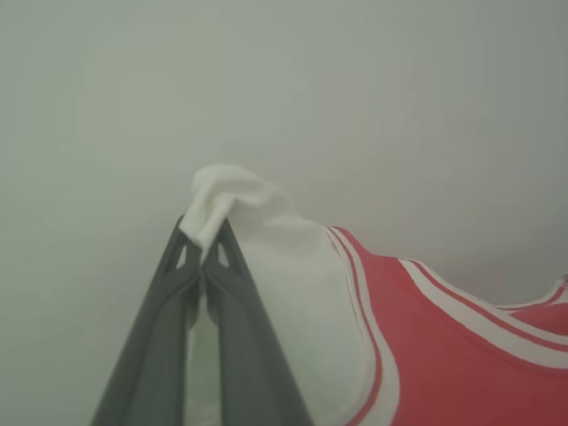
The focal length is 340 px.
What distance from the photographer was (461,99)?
0.344 metres

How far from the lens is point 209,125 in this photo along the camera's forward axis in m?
0.280

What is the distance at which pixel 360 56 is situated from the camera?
304 millimetres

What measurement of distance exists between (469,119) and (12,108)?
0.401 meters

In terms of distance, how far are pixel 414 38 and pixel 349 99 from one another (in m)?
0.073

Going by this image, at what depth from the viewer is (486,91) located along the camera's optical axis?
34.6cm

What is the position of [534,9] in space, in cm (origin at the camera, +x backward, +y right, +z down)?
(-32.8, 22.1, -18.0)

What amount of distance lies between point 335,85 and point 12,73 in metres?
0.260

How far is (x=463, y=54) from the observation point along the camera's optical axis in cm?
32.6

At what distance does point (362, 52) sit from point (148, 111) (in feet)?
0.621

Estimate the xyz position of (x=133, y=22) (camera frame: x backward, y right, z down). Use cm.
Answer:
(-23.2, -11.1, -14.3)

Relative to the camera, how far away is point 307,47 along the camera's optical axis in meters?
0.287

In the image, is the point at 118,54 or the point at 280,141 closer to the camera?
the point at 118,54

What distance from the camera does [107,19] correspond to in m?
0.225

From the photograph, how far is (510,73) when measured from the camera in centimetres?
34.4

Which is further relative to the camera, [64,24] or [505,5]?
[505,5]
